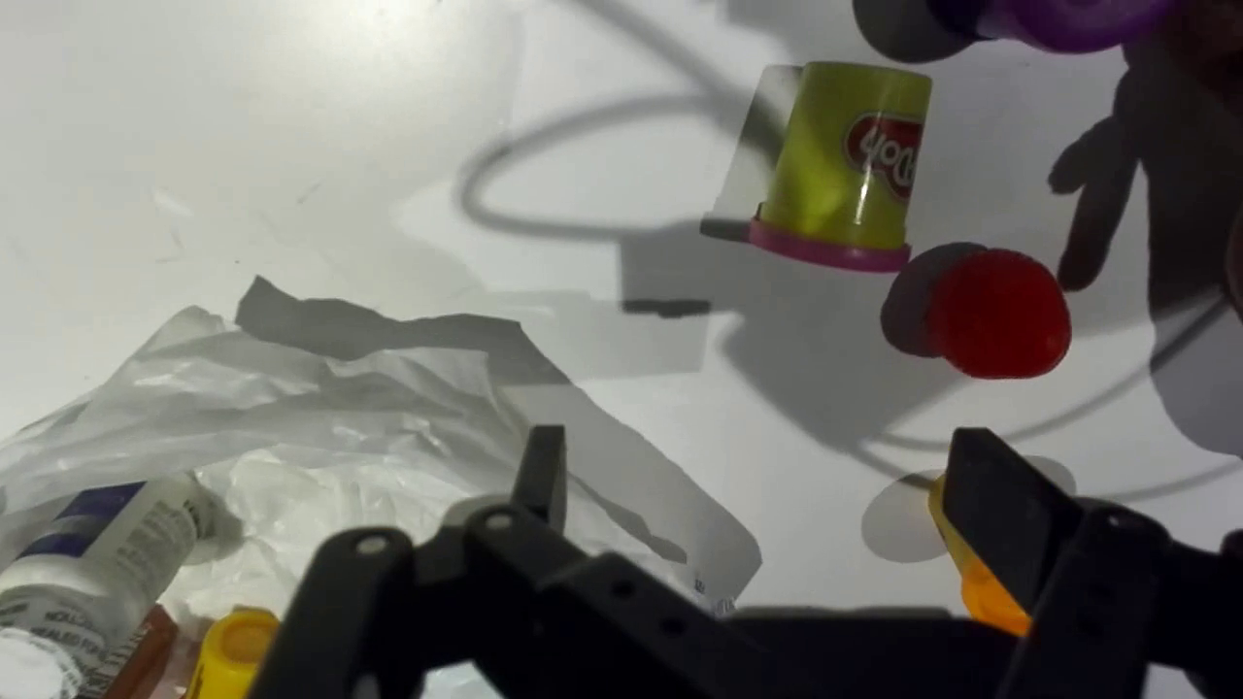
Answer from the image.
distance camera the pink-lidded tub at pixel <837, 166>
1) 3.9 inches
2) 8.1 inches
2
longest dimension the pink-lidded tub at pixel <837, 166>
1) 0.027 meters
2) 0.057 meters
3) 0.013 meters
2
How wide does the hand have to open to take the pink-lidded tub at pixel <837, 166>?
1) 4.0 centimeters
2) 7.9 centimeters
1
